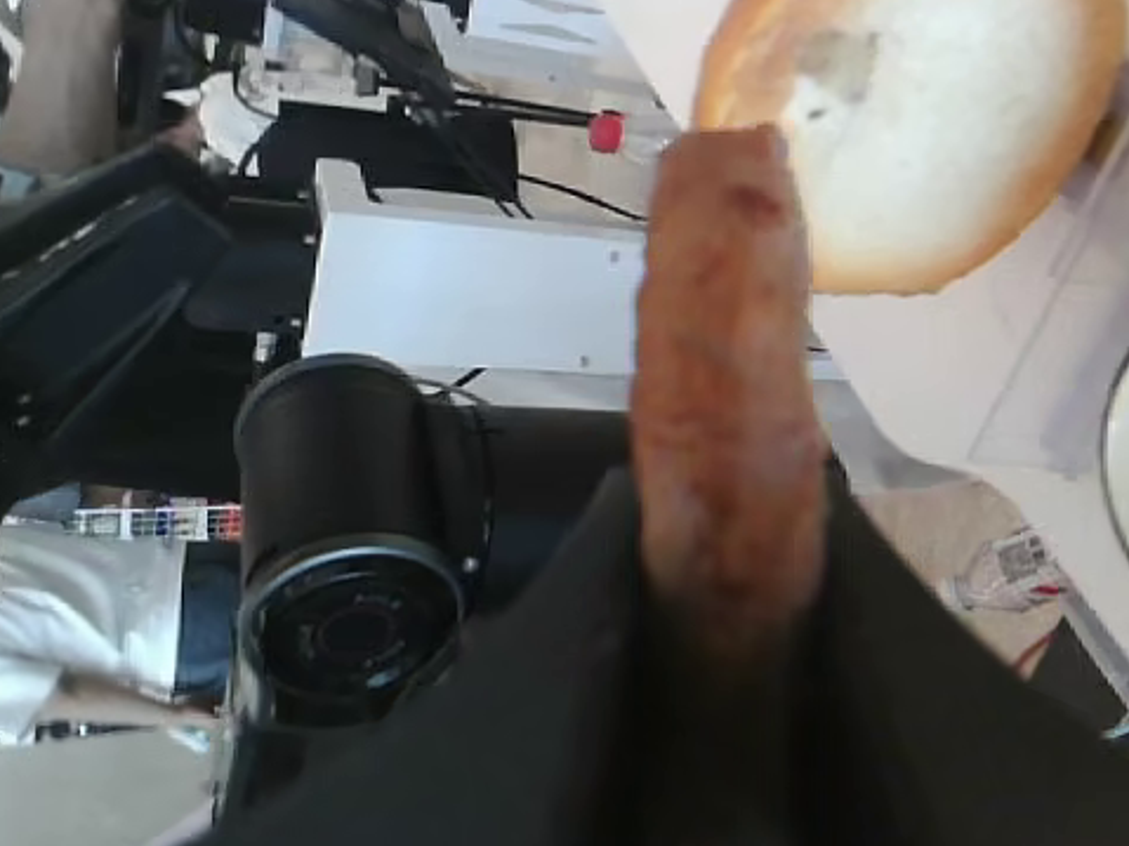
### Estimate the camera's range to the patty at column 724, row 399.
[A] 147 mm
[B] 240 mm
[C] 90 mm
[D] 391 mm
C

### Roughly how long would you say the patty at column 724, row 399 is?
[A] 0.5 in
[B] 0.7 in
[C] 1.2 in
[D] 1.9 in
D

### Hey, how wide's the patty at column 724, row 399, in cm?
1.4 cm.

